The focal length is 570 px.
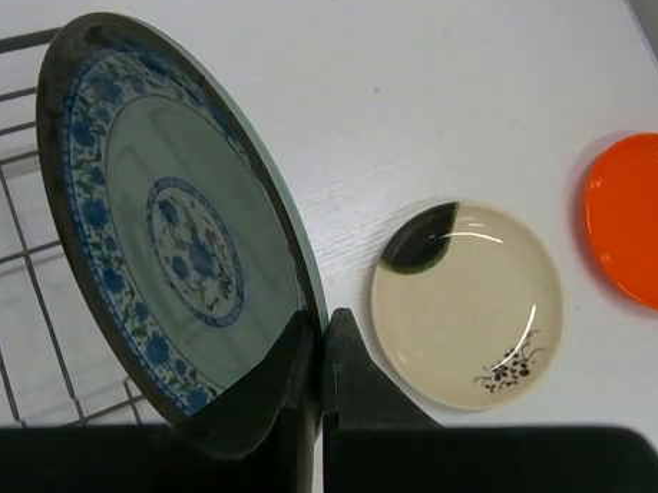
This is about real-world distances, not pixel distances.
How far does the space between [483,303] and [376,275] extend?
8.9 centimetres

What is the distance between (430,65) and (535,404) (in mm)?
279

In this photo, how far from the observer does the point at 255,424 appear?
7.7 centimetres

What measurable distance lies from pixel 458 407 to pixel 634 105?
31.3 cm

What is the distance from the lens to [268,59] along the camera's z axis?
0.433 meters

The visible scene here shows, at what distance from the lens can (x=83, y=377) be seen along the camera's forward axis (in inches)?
14.45

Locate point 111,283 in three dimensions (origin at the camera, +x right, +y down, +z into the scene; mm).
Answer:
(-79, 13, 206)

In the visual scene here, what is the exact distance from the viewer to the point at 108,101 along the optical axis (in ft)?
0.564

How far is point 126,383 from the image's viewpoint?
1.214ft

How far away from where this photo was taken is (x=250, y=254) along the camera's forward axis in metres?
0.162

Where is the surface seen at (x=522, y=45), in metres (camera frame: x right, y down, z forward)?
(0.166, -0.173, 0.480)

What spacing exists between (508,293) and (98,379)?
0.979ft

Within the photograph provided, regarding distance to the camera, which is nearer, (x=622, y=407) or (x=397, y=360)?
(x=397, y=360)

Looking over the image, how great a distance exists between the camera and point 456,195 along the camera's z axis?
17.38 inches

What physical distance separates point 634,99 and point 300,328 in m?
0.482

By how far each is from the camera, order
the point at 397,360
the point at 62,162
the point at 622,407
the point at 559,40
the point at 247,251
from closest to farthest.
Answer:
the point at 247,251 → the point at 62,162 → the point at 397,360 → the point at 622,407 → the point at 559,40

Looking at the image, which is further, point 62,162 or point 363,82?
point 363,82

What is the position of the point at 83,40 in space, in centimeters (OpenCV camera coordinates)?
(-7.0, -5.9, 16.2)

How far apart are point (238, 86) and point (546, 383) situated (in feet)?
1.060

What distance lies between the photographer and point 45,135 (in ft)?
0.625

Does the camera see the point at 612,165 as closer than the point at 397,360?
No

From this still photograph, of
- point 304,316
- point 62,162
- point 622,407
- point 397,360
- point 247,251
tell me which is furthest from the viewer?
point 622,407

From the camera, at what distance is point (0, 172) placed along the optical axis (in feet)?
1.248
